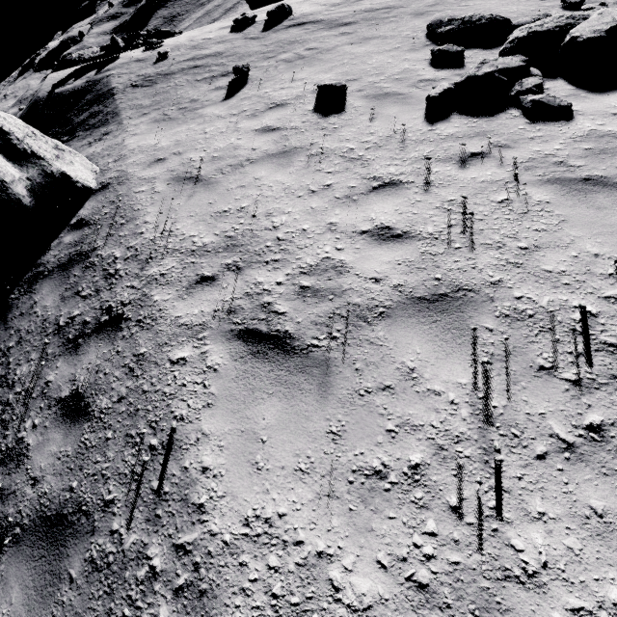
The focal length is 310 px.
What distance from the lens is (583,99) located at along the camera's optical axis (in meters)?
4.89

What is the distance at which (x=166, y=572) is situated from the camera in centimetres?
229

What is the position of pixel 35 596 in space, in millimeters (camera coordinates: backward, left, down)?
(-2602, 2305, 2427)

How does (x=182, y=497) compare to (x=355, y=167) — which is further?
(x=355, y=167)

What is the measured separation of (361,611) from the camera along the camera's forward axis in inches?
76.0

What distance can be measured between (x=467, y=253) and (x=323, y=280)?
63.6 inches

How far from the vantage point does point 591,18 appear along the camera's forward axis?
18.8 ft

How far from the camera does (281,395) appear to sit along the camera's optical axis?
2.81 meters

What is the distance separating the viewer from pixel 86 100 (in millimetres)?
12422

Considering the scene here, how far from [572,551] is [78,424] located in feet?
14.4

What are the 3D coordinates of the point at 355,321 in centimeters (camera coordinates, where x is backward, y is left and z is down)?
(-313, -48, 13)

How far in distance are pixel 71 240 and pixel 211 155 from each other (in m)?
3.07

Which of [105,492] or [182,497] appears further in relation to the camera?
[105,492]

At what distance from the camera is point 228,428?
2.72m

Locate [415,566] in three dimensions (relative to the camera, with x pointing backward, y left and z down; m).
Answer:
(-2.01, -0.70, 1.68)

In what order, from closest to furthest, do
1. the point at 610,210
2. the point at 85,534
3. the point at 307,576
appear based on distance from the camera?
1. the point at 307,576
2. the point at 85,534
3. the point at 610,210

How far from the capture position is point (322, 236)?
4.03 m

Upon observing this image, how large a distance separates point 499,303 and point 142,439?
3662 millimetres

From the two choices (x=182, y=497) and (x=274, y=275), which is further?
(x=274, y=275)

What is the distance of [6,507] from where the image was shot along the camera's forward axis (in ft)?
10.4

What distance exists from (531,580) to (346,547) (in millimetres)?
1134

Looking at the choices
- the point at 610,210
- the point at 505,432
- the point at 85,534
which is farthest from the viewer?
the point at 610,210

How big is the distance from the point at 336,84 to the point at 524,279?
5.66 meters
